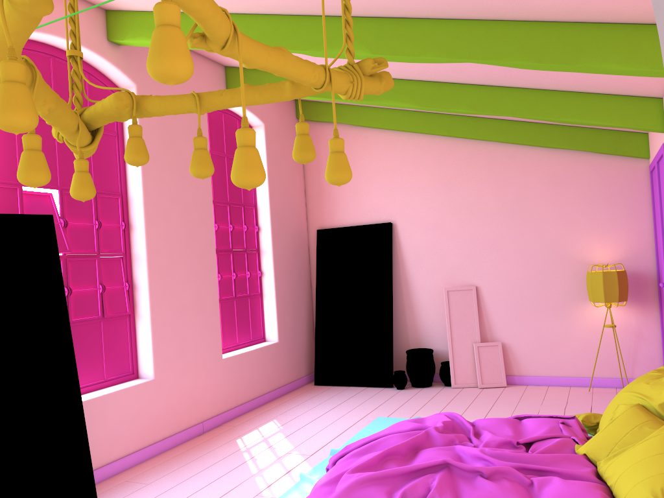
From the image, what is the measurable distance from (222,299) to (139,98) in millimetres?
4599

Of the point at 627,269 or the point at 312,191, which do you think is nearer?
the point at 627,269

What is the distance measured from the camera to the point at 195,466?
16.5ft

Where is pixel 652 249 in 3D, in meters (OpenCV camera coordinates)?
(3.70, -0.07, 6.64)

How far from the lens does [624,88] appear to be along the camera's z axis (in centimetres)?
486

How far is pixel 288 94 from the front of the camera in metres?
2.39

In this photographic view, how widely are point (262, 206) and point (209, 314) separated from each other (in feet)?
6.32

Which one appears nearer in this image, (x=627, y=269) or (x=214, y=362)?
(x=214, y=362)

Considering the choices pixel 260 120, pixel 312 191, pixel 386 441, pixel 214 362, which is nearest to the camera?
pixel 386 441

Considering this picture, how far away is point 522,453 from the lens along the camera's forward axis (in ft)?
11.6

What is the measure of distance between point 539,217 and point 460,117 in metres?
1.63

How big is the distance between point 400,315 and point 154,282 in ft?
11.9

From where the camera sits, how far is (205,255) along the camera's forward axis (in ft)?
20.7

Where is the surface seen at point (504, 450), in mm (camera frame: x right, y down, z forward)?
(1112, 1257, 3699)

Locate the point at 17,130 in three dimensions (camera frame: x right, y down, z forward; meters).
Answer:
(-0.77, -0.31, 1.40)

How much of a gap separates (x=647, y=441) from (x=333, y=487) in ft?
6.07

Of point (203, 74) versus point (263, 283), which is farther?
point (263, 283)

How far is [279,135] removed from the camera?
26.1ft

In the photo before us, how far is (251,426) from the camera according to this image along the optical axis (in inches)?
244

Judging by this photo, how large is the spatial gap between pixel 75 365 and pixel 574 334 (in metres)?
5.59

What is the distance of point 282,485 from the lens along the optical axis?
448cm

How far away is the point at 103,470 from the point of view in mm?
4835

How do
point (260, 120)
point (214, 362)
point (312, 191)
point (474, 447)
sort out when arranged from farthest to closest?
point (312, 191), point (260, 120), point (214, 362), point (474, 447)
